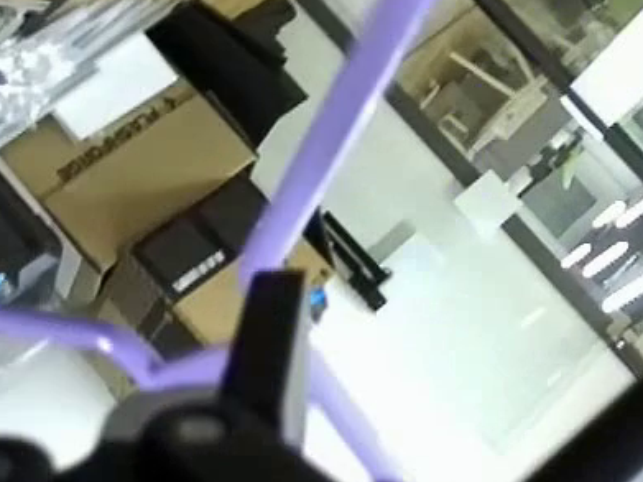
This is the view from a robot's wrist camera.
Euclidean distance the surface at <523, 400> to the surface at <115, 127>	191 cm
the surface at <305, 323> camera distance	14 cm
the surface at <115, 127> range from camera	411 cm
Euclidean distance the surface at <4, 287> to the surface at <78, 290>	25 cm
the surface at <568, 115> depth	452 cm
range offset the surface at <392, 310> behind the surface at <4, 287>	88 cm
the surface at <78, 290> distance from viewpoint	403 cm
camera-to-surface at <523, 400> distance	474 cm
